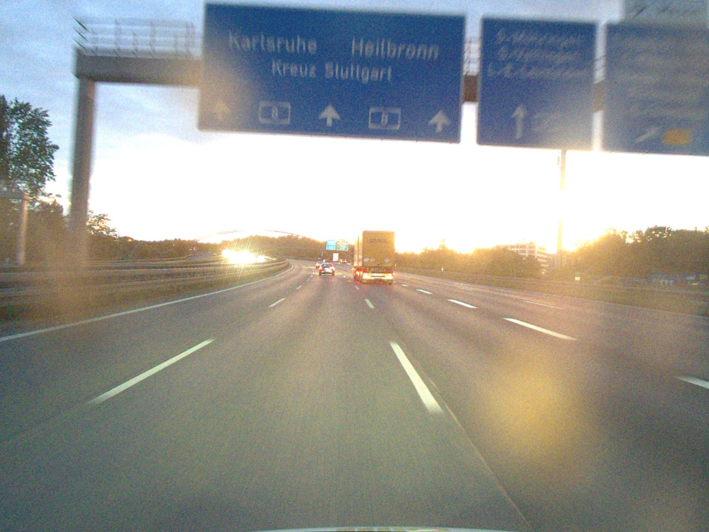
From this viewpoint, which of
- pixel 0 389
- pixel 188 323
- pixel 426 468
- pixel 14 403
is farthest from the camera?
pixel 188 323

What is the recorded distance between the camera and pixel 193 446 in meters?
6.03

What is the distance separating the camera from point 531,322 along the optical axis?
19496 mm

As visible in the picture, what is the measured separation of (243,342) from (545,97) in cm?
1491

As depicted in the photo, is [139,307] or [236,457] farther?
[139,307]

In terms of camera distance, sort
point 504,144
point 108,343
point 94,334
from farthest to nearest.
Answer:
1. point 504,144
2. point 94,334
3. point 108,343

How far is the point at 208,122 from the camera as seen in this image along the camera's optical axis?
80.0 feet

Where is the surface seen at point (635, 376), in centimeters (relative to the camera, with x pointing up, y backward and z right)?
(-150, -1019, 400)

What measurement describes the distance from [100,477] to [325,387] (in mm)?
4172

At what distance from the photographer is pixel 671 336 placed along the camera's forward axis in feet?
53.3

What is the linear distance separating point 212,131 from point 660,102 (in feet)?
49.9

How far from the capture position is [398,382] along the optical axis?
9311 mm

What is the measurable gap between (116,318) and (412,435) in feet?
49.8

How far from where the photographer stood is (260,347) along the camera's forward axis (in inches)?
525

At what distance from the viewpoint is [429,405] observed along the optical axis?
310 inches

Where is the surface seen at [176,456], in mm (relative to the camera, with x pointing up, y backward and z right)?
(-1455, -5735, -1425)

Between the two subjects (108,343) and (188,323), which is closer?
(108,343)

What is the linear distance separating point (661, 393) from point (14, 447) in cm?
718

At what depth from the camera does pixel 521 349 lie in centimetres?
1328

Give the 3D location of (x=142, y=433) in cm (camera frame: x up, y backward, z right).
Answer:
(-146, -653, -194)

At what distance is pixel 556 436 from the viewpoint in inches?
255

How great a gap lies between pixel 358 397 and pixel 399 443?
7.45ft

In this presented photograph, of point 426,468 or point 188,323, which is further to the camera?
point 188,323
